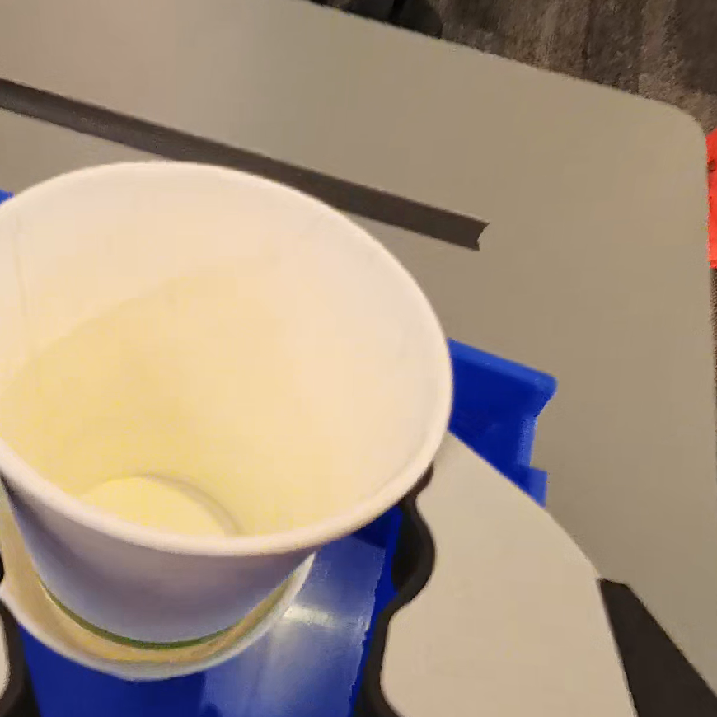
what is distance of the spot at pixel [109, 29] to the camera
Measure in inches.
Roughly 17.3 inches.
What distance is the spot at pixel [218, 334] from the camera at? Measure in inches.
Roughly 5.9 inches.
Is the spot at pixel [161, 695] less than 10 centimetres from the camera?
No.
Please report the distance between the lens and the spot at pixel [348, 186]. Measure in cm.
Roughly 41.8 centimetres.
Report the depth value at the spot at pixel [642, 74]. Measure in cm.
Roughly 199.1 centimetres.
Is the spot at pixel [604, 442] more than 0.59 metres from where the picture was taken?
No.
